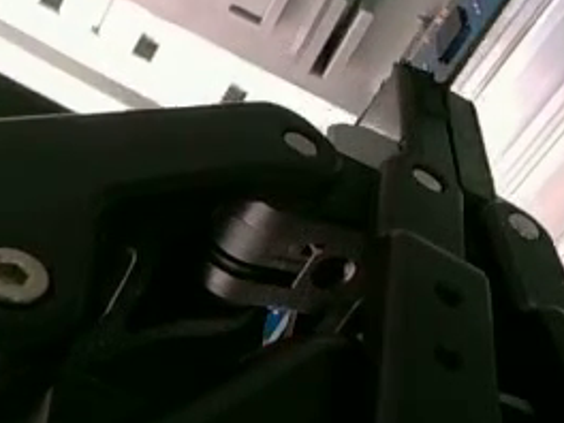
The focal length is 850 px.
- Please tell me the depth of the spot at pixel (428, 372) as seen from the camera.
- 8 centimetres
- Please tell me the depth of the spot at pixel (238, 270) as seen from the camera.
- 11 centimetres
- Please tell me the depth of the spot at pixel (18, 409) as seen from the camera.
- 8 centimetres
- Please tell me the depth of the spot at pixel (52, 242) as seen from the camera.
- 8 centimetres
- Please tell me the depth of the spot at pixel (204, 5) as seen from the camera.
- 32 centimetres
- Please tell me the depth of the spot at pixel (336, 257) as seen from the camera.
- 12 centimetres
